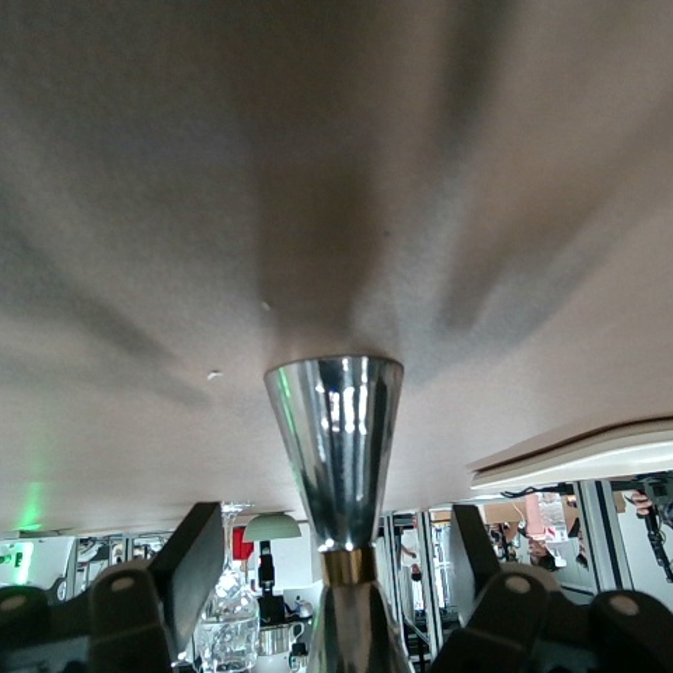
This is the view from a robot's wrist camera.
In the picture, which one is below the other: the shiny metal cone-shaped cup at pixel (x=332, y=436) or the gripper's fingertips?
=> The gripper's fingertips
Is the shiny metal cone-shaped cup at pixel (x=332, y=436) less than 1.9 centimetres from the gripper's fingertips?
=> No
